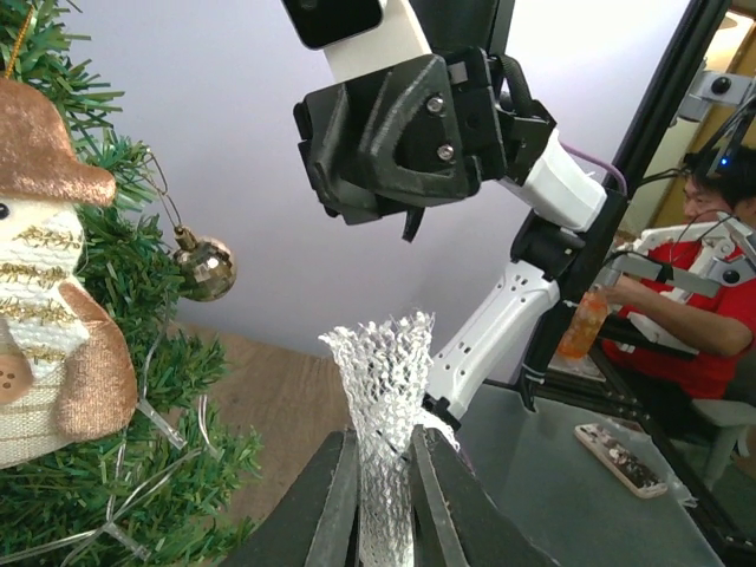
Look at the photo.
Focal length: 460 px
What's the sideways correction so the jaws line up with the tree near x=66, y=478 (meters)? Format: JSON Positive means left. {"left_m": 0.131}
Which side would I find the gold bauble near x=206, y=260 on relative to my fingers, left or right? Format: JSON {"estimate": "left"}
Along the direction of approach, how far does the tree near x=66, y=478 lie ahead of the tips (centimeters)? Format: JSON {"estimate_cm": 6.6}
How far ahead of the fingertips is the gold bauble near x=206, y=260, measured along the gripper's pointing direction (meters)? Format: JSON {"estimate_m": 0.170}
